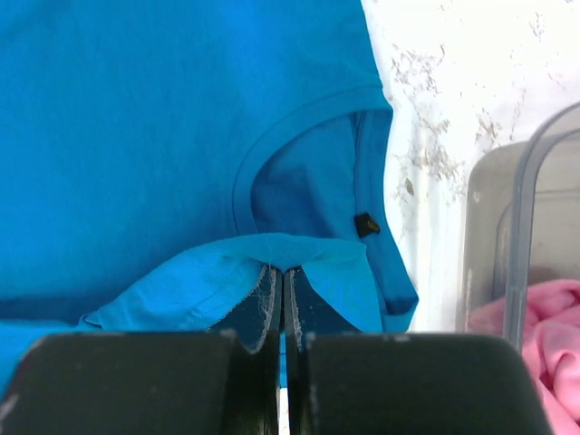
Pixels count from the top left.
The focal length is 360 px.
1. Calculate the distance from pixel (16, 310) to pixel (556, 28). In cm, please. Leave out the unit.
43.2
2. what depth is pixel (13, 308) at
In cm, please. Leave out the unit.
24.2
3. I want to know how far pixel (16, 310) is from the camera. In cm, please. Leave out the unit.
24.2
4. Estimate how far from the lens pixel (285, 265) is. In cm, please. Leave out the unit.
13.3
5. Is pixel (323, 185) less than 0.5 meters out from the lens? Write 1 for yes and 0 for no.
1
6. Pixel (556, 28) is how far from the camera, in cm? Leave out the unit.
25.4
